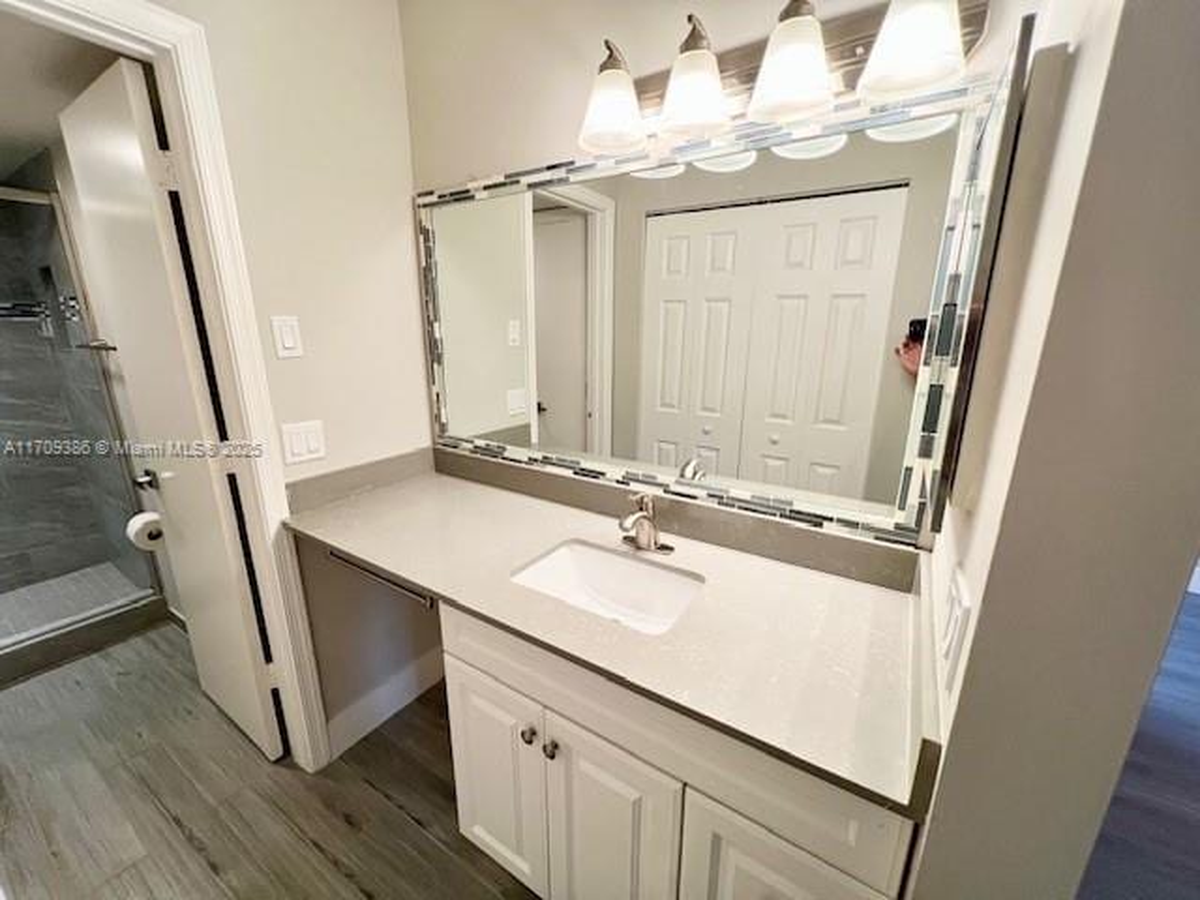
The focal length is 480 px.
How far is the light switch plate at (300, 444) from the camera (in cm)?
139.6
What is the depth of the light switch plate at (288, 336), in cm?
131.6
